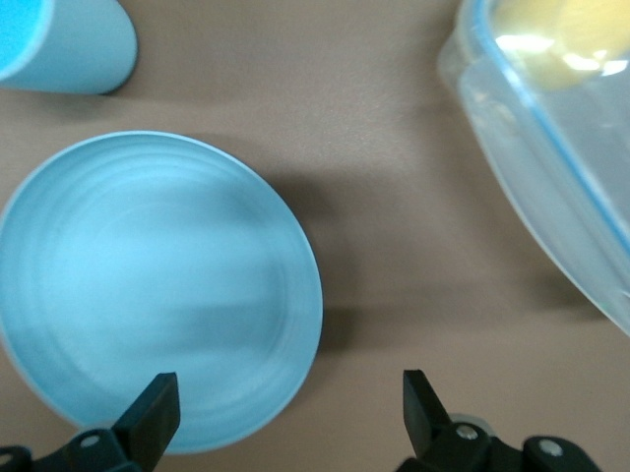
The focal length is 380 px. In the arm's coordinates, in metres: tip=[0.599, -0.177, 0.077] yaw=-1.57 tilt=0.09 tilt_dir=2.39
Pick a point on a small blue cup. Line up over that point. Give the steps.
Small blue cup: pixel (60, 43)
Where the gripper would land: (306, 310)
Gap right in the picture ≈ -0.097 m
Gap up in the picture ≈ 0.142 m
Picture right, in the arm's axes = (cos(yaw), sin(yaw)) = (cos(-1.57), sin(-1.57)) = (0.001, -1.000)
Picture up, in the arm's axes = (-sin(yaw), cos(yaw)) = (1.000, 0.001)
Move = gap right · picture right + gap up · picture up = -0.097 · (0.001, -1.000) + 0.142 · (1.000, 0.001) = (0.142, 0.097) m
New position = tip + move = (0.599, -0.177) + (0.142, 0.097) = (0.741, -0.080) m
Distance to move = √(0.142² + 0.097²) = 0.172 m
Already lined up (within 0.02 m)? 0.172 ≥ 0.02, so no
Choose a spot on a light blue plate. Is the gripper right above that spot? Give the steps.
Light blue plate: pixel (148, 284)
Where the gripper would land: (306, 310)
Gap right in the picture ≈ -0.105 m
Gap up in the picture ≈ 0.014 m
Picture right, in the arm's axes = (cos(yaw), sin(yaw)) = (cos(-1.57), sin(-1.57)) = (0.001, -1.000)
Picture up, in the arm's axes = (-sin(yaw), cos(yaw)) = (1.000, 0.001)
Move = gap right · picture right + gap up · picture up = -0.105 · (0.001, -1.000) + 0.014 · (1.000, 0.001) = (0.014, 0.105) m
New position = tip + move = (0.599, -0.177) + (0.014, 0.105) = (0.613, -0.072) m
Distance to move = √(0.014² + 0.105²) = 0.106 m
Lined up (within 0.02 m)? 0.106 ≥ 0.02, so no
